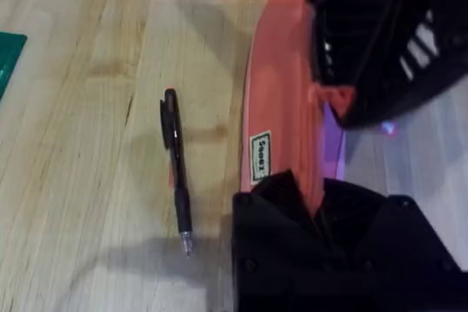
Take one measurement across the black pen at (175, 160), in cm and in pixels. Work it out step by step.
Actual span ≈ 14.3 cm
Edge pixels: (166, 89), (187, 254)
Span in pixels = √((187 − 166)² + (254 − 89)²) = 166 px
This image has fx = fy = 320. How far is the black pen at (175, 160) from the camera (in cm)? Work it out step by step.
Depth = focal length × actual span / span in pixels = 320 × 14.3 / 166 = 27.6 cm
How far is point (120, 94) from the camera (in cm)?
29.2
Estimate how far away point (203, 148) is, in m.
0.28
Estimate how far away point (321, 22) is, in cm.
18.8
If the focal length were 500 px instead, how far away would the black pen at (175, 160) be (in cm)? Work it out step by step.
Depth = focal length × actual span / span in pixels = 500 × 14.3 / 166 = 43.1 cm
